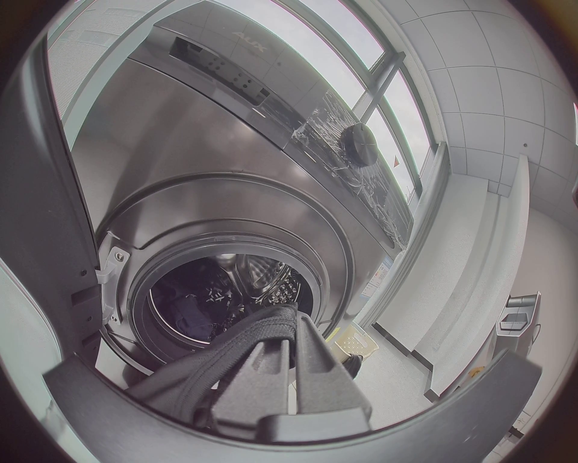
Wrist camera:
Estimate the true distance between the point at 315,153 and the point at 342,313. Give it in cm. Approx. 33.0 centimetres.
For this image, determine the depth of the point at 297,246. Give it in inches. Approx. 8.6 inches.
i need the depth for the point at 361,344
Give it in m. Approx. 0.754 metres.
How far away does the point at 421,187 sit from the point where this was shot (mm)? Approx. 1733 millimetres.
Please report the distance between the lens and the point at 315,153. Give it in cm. Approx. 17.0 centimetres.
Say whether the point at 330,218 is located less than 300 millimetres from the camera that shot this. Yes.
